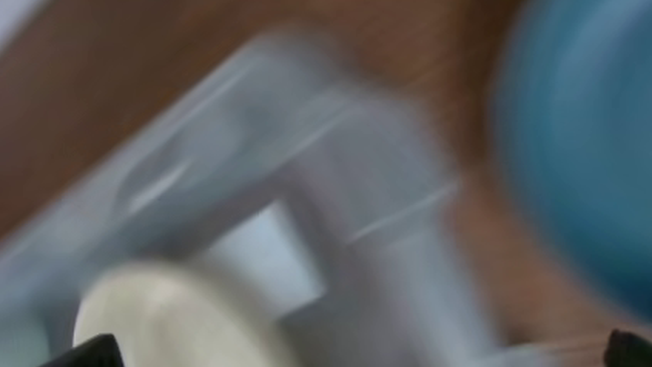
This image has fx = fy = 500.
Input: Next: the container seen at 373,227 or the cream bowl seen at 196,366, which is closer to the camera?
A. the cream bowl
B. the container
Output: B.
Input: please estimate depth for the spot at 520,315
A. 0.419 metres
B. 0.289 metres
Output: B.
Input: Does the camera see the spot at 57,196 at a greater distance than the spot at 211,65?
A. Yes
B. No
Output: A.
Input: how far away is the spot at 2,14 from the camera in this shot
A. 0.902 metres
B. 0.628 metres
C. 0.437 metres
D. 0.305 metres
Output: C.
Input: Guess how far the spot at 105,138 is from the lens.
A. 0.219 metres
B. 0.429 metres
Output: B.
